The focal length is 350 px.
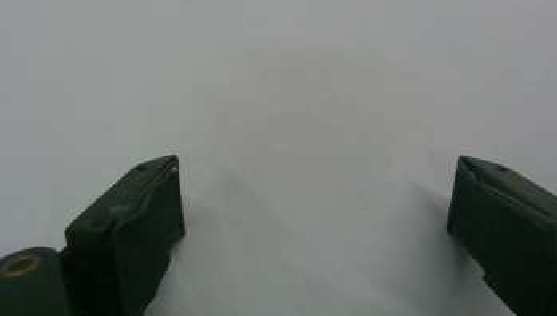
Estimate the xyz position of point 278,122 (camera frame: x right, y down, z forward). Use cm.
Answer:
(0.0, -1.3, 13.0)

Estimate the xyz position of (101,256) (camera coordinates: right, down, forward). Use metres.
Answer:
(-0.032, 0.018, 0.063)

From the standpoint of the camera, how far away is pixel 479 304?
0.361 feet

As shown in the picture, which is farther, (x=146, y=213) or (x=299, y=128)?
(x=299, y=128)

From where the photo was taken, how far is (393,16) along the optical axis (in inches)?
6.09

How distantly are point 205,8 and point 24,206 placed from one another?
0.104 m

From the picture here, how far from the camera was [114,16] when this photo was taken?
0.496 feet

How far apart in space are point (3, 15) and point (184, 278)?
5.37 inches

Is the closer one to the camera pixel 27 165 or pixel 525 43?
pixel 27 165

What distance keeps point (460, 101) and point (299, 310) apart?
0.104m

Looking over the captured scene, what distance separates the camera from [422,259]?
0.386 feet

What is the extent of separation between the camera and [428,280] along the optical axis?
115mm

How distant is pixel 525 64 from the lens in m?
0.150

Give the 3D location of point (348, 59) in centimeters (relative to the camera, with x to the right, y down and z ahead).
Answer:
(3.0, -4.1, 14.6)

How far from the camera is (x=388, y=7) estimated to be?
15.8 centimetres

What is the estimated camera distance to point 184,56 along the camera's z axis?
0.471 feet

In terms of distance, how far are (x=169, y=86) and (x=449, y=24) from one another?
0.125 meters

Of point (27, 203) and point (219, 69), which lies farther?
point (219, 69)

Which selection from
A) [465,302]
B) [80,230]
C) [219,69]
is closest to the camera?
[80,230]

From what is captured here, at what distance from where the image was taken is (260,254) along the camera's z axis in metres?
0.117

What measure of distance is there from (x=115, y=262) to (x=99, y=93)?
8.8 cm

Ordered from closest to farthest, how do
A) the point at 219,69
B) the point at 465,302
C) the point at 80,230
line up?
the point at 80,230 < the point at 465,302 < the point at 219,69

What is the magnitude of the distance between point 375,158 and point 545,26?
4.30 inches
